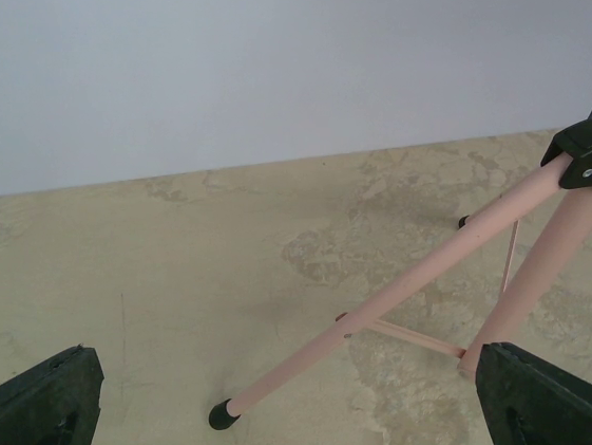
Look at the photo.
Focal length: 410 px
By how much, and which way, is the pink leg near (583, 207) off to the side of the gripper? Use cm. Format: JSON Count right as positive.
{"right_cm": 14.8}
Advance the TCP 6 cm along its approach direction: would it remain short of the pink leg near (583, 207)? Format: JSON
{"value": true}
